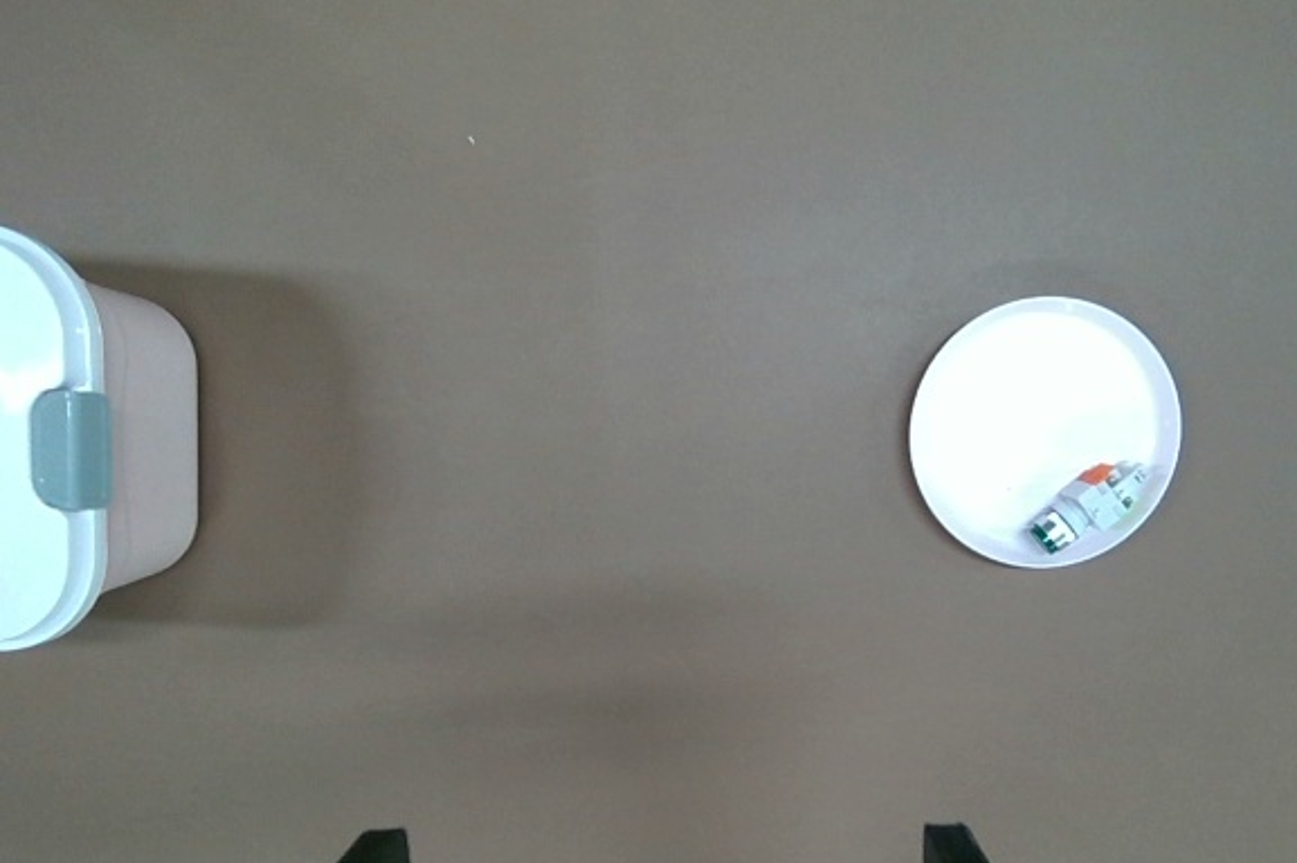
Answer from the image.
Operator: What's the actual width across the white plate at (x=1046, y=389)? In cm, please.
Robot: 18.4 centimeters
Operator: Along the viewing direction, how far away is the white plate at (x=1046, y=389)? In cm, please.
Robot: 60.1 centimeters
